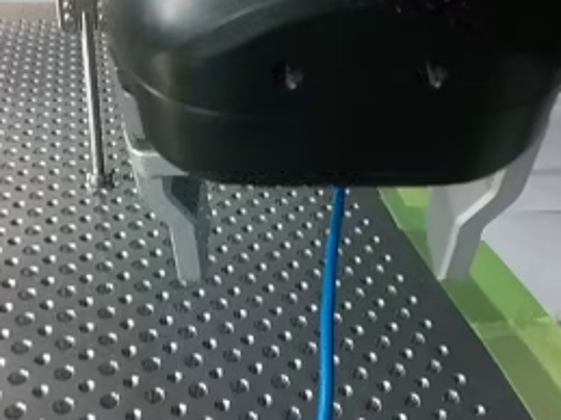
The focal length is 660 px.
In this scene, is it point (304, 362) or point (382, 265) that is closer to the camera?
point (304, 362)

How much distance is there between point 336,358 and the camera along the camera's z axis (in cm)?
33.0

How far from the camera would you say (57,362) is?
12.15 inches

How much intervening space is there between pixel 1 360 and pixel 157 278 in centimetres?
9.7

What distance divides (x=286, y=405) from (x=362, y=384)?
4.1 cm

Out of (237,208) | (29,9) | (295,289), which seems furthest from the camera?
(29,9)

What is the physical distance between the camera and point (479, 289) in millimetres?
391

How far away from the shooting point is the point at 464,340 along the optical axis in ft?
1.15

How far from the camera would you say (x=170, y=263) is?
15.22 inches

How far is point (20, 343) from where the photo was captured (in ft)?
1.04

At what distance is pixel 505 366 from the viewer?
1.107 ft

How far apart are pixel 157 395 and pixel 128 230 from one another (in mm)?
131

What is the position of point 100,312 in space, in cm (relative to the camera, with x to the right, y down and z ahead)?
(-9.5, 5.4, 34.3)

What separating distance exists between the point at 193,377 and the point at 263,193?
0.580 ft

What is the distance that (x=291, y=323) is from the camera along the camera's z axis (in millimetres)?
351

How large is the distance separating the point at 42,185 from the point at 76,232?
0.205 ft

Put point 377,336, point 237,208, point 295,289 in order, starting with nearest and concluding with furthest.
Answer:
point 377,336 → point 295,289 → point 237,208

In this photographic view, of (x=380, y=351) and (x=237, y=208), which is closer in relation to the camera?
(x=380, y=351)

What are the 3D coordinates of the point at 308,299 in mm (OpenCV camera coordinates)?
(16, 50, 367)

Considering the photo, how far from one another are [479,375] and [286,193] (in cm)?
18.8

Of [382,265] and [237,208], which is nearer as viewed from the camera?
[382,265]

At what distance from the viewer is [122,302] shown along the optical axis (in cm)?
35.4

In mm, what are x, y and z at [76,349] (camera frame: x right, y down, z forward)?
(-99, 68, 317)
